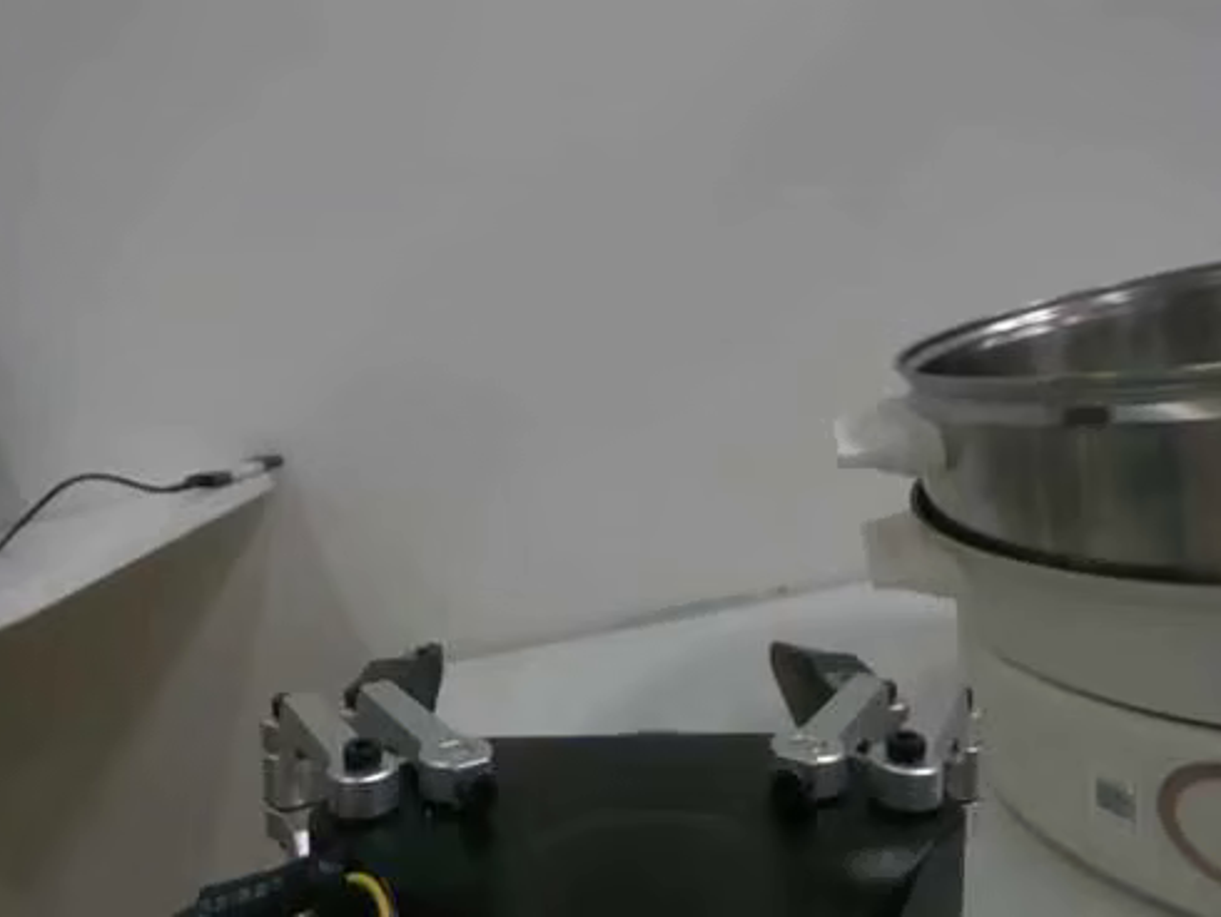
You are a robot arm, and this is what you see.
Operator: Judging by the image, how wide do you think the white handle at (888, 439) is? (Unit: cm) Roughly is fine. Number only.
Robot: 5
